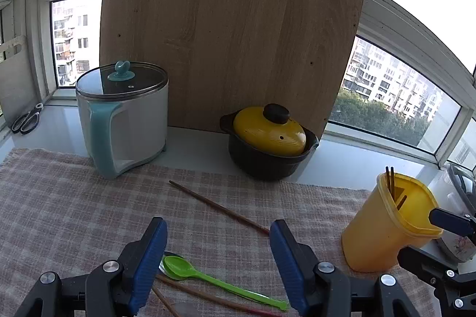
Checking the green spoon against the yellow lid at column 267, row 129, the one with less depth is the green spoon.
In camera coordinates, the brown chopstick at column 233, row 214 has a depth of 35 cm.
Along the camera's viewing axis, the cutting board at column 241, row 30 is 39 cm out.
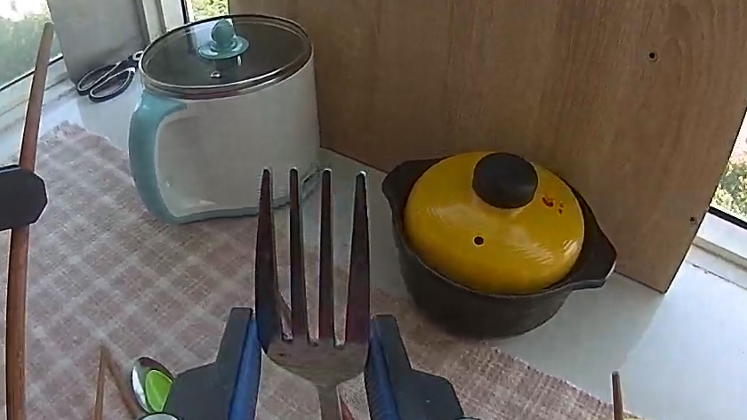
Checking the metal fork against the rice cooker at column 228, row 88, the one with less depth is the metal fork.
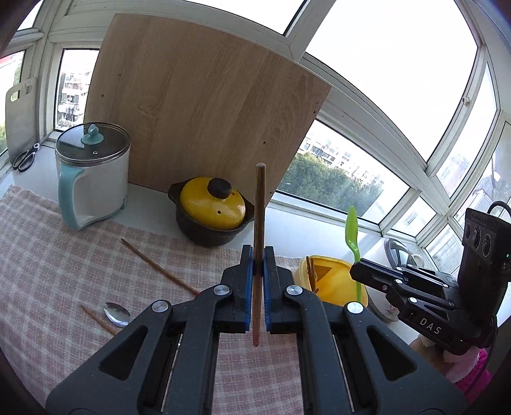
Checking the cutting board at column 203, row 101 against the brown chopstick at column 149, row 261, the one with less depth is the brown chopstick.
